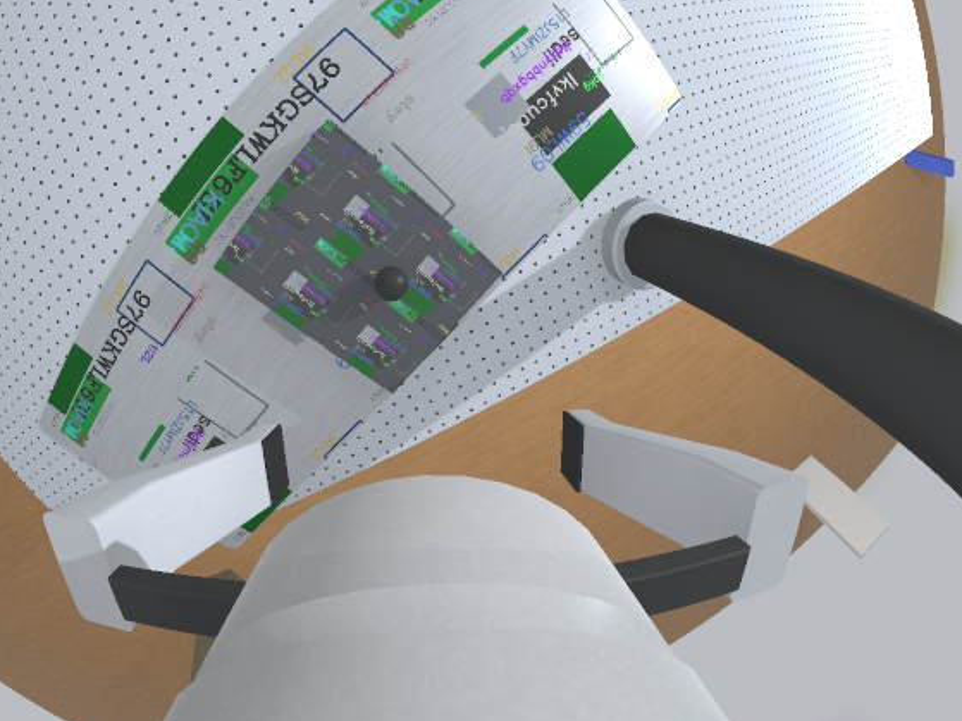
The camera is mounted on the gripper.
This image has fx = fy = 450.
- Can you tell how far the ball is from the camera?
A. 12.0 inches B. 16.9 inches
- A.
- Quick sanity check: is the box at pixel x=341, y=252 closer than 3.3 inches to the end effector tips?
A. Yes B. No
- B.
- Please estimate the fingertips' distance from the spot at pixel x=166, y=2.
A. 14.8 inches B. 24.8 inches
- A.
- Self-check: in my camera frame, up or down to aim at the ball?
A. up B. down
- A.
